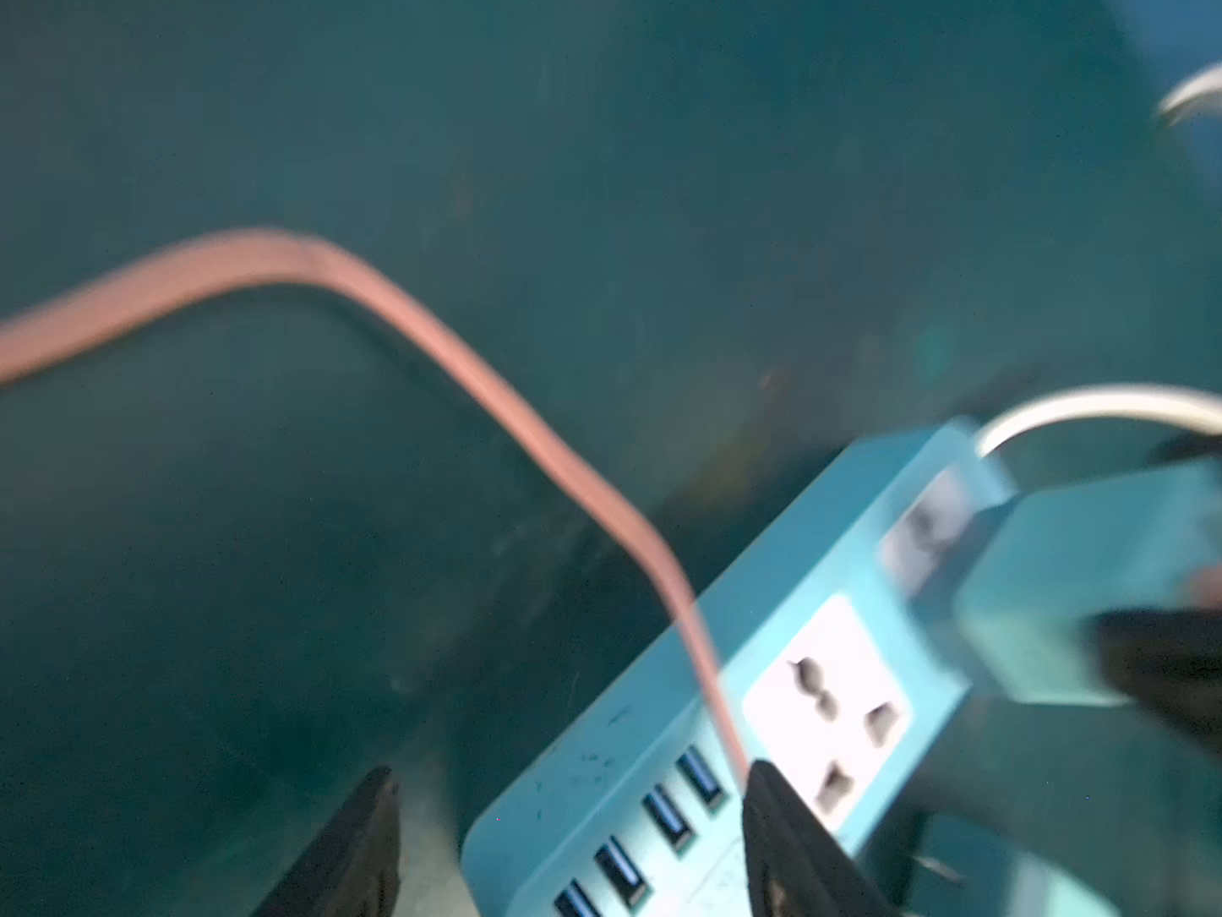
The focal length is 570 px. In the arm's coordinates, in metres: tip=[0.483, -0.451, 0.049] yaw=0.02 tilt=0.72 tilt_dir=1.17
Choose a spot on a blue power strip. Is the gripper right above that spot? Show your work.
Blue power strip: pixel (612, 830)
Spot straight below the gripper: (521, 724)
Offset right in the picture: about 0.011 m
Offset up in the picture: about -0.012 m
Picture right, in the arm's axes = (cos(yaw), sin(yaw)) = (cos(0.02), sin(0.02)) = (1.000, 0.020)
Picture up, in the arm's axes = (-sin(yaw), cos(yaw)) = (-0.020, 1.000)
Move = offset right * picture right + offset up * picture up = 0.011 * (1.000, 0.020) + (-0.012) * (-0.020, 1.000) = (0.011, -0.012) m
Target = tip + move = (0.483, -0.451) + (0.011, -0.012) = (0.494, -0.463) m
Distance to move = sqrt(0.011^2 + (-0.012)^2) = 0.016 m
Lined up (within 0.02 m)? 0.016 < 0.02, so yes
